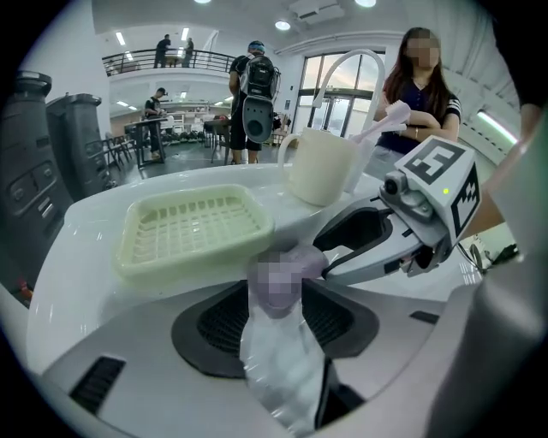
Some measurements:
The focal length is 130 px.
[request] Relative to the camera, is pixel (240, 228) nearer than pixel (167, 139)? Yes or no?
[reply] yes
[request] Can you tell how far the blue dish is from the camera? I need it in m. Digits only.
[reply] not in the image
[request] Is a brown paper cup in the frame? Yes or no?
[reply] no
